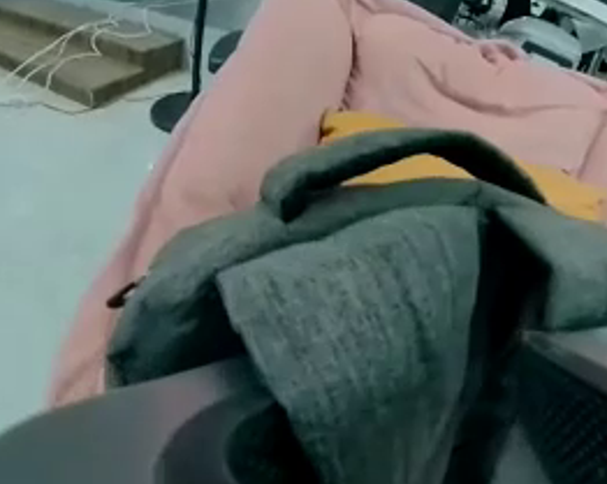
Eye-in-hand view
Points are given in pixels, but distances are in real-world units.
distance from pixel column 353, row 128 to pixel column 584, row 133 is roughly 13 inches
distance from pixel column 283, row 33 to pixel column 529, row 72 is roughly 13 inches
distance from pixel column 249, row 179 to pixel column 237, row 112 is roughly 3 inches
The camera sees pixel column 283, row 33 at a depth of 15 inches.
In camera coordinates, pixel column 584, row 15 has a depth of 29 inches.
